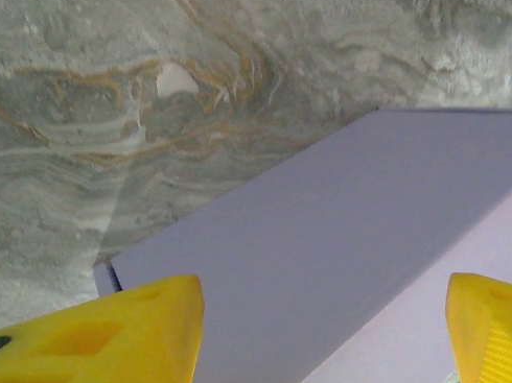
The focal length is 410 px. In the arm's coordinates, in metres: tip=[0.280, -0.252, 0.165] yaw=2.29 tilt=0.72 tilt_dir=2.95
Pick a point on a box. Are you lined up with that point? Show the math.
Box: pixel (344, 226)
Going straight down, the gripper lands at: (163, 203)
Offset right in the picture ≈ 0.045 m
Offset up in the picture ≈ 0.000 m
Picture right, in the arm's axes = (cos(yaw), sin(yaw)) = (cos(2.29), sin(2.29)) = (-0.659, 0.752)
Picture up, in the arm's axes = (-sin(yaw), cos(yaw)) = (-0.752, -0.659)
Move = offset right · picture right + offset up · picture up = 0.045 · (-0.659, 0.752) + 0.000 · (-0.752, -0.659) = (-0.030, 0.034) m
Goal = tip + move = (0.280, -0.252) + (-0.030, 0.034) = (0.250, -0.218) m
Length of the move = √((-0.030)² + 0.034²) = 0.045 m
Lined up (within 0.02 m)? 0.045 ≥ 0.02, so no
